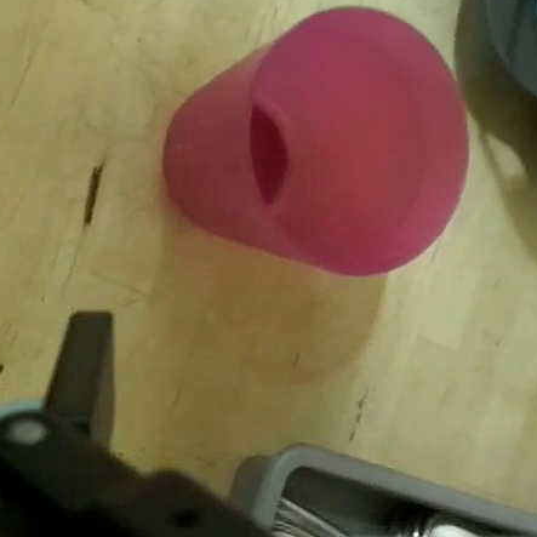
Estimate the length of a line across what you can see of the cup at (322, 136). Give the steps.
Real span ≈ 7.5 cm
Edges: (284, 258), (363, 8)
Span in pixels = √((363 − 284)² + (258 − 8)²) = 262 px
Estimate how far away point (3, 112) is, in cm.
29.5
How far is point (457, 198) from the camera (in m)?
0.267
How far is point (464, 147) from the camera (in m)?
0.266
